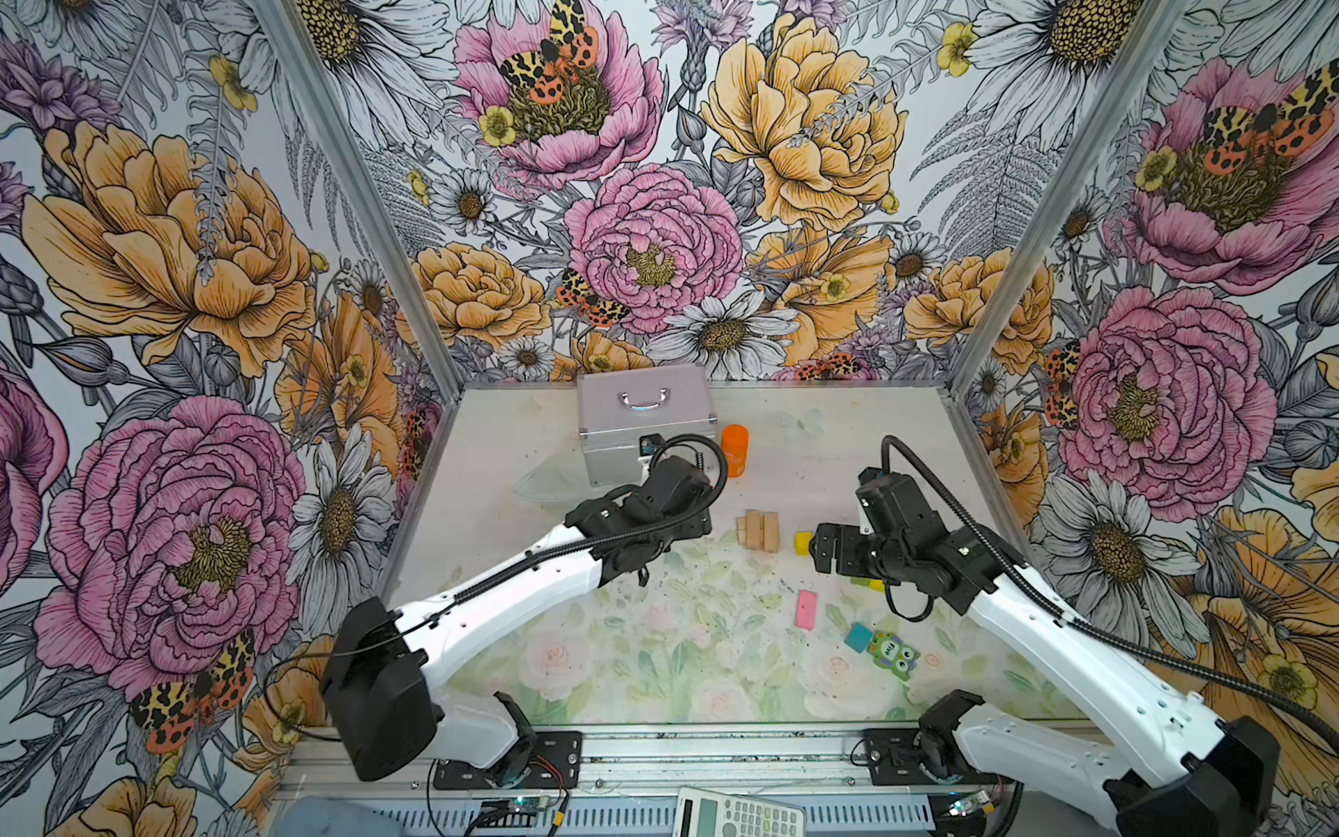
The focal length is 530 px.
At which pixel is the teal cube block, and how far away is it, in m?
(857, 637), 0.866 m
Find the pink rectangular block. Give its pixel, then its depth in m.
(806, 605), 0.907 m
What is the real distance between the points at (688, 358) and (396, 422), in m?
0.62
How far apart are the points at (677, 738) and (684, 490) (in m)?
0.43
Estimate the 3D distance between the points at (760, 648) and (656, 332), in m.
0.67
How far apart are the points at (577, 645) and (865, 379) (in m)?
0.88
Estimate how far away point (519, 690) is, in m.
0.82
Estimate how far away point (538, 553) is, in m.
0.50
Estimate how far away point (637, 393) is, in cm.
99.5
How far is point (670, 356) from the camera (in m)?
1.21
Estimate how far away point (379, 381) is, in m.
0.98
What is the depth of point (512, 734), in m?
0.63
